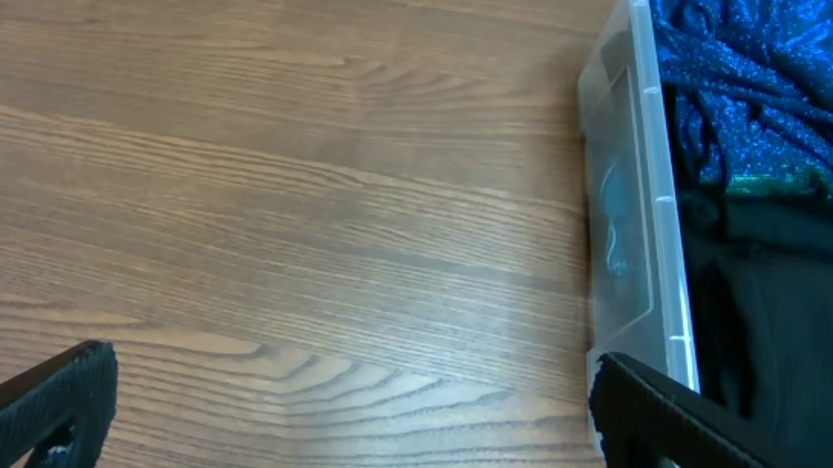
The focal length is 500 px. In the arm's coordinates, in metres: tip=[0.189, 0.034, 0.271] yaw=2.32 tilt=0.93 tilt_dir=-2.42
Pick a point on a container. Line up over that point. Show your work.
Container: pixel (642, 309)
Where the gripper would land: (329, 424)
Error right in the image ≈ 0.184 m
Error up in the image ≈ 0.061 m
Image right, in the arm's axes = (cos(yaw), sin(yaw)) = (cos(2.32), sin(2.32)) = (-0.681, 0.732)
Image up, in the arm's axes = (-sin(yaw), cos(yaw)) = (-0.732, -0.681)
Move = error right × image right + error up × image up = 0.184 × (-0.681, 0.732) + 0.061 × (-0.732, -0.681) = (-0.170, 0.093) m
Goal = tip + move = (0.189, 0.034) + (-0.170, 0.093) = (0.019, 0.127) m
Distance to move = √((-0.170)² + 0.093²) = 0.194 m
Already lined up (within 0.02 m)? 0.194 ≥ 0.02, so no
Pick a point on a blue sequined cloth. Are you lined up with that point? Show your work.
Blue sequined cloth: pixel (746, 19)
Where the gripper would land: (329, 424)
Error right in the image ≈ 0.263 m
Error up in the image ≈ 0.239 m
Image right, in the arm's axes = (cos(yaw), sin(yaw)) = (cos(2.32), sin(2.32)) = (-0.681, 0.732)
Image up, in the arm's axes = (-sin(yaw), cos(yaw)) = (-0.732, -0.681)
Move = error right × image right + error up × image up = 0.263 × (-0.681, 0.732) + 0.239 × (-0.732, -0.681) = (-0.354, 0.030) m
Goal = tip + move = (0.189, 0.034) + (-0.354, 0.030) = (-0.165, 0.064) m
Distance to move = √((-0.354)² + 0.030²) = 0.355 m
Lined up (within 0.02 m)? 0.355 ≥ 0.02, so no
